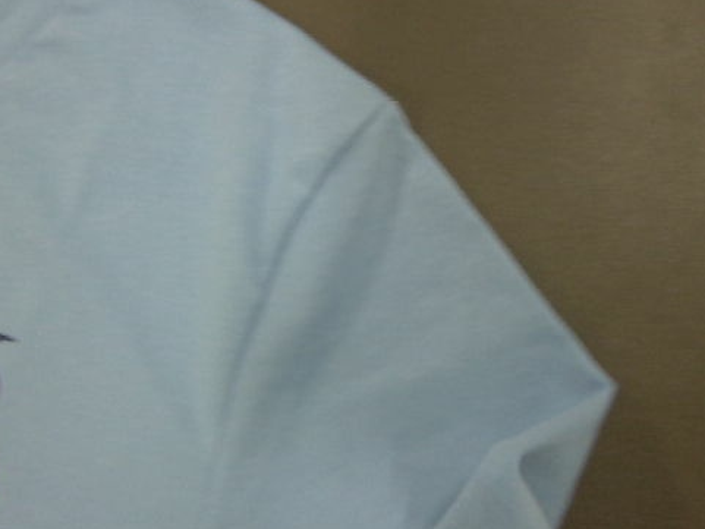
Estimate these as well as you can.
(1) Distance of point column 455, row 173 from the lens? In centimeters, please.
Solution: I'd say 22.8cm.
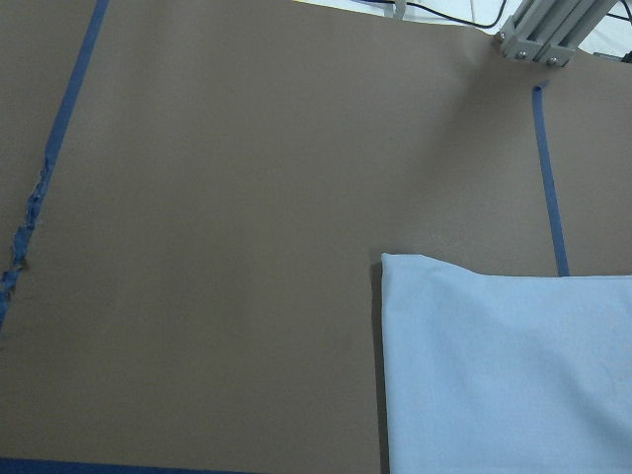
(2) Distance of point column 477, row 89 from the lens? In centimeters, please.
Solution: I'd say 42.6cm.
